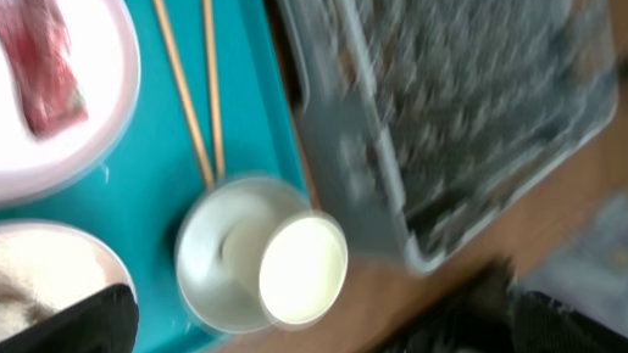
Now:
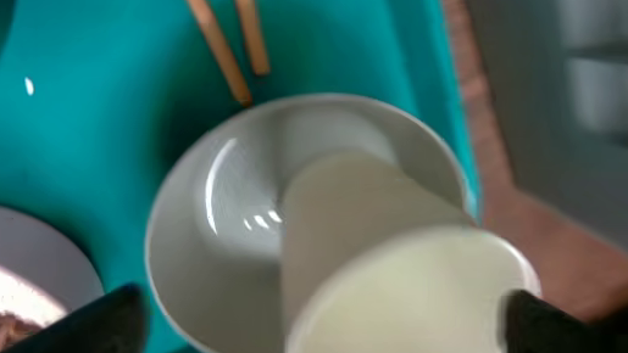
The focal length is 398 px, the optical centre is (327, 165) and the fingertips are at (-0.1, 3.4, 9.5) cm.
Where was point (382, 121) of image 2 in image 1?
[266, 193]
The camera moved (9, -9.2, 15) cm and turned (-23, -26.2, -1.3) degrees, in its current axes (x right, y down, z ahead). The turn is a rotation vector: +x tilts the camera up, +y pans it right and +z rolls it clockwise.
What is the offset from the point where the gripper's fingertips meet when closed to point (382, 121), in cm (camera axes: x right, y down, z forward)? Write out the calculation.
Match in image 1: (266, 193)
Lens distortion: small
With the camera's turn undone = (266, 193) rotated by (23, 26.2, 1.3) degrees = (458, 24)
Disparity in y = 24 - 121 = -97 px
Pixels from centre = 24 - 165 = -141 px
Depth = (focal length × move down - pixels from centre × move ahead) / disparity = (398 × (-9.2) - (-141) × 15) / (-97) = (-3661.6 - (-2115)) / (-97) = -1546.6 / (-97) = 15.9 cm
Right of the camera = (x - centre x) × depth / focal length = (382 - 327) × 15.9 / 398 = 2.2 cm
Down from the camera = (y - centre y) × depth / focal length = (121 - 165) × 15.9 / 398 = -1.8 cm
Offset = (right, down, depth) - fingertips = (2.2, -1.8, 15.9) - (-0.1, 3.4, 9.5) = (2.3, -5.2, 6.4) cm
If I closed now, would that point be between the fingertips? no
